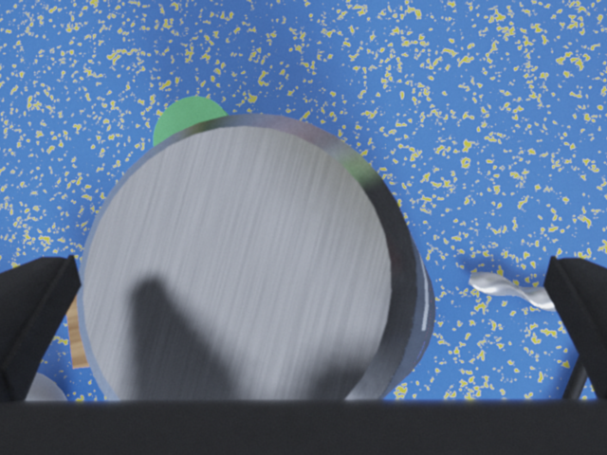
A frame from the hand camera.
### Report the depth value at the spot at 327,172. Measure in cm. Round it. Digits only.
11

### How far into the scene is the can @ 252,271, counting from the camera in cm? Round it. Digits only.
11

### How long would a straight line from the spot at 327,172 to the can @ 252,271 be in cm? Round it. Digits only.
2

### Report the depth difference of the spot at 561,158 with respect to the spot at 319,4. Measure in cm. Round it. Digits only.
-3

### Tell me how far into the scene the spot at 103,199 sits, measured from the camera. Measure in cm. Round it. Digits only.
26

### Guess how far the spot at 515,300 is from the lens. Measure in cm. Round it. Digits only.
21

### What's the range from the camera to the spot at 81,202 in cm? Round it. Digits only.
26

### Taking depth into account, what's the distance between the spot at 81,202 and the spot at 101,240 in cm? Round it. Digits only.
16

